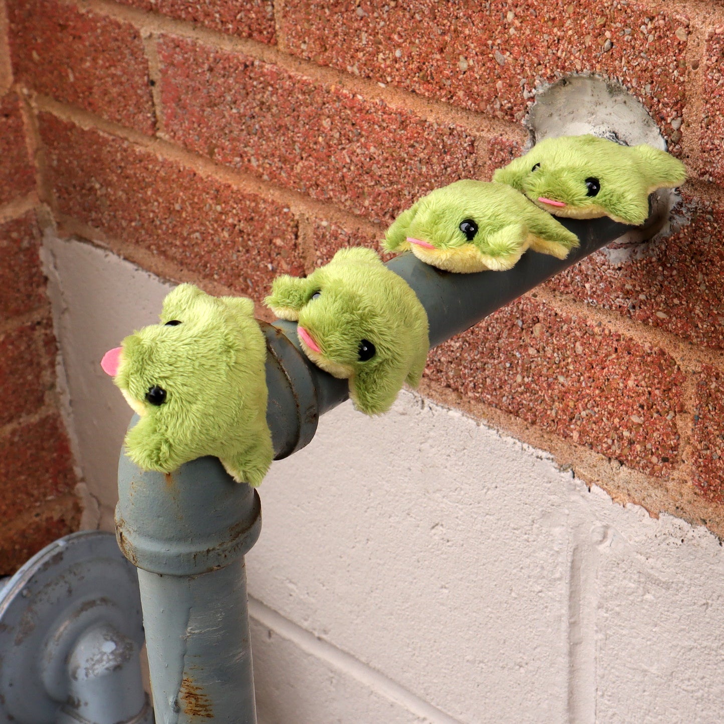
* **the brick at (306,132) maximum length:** 23 centimeters
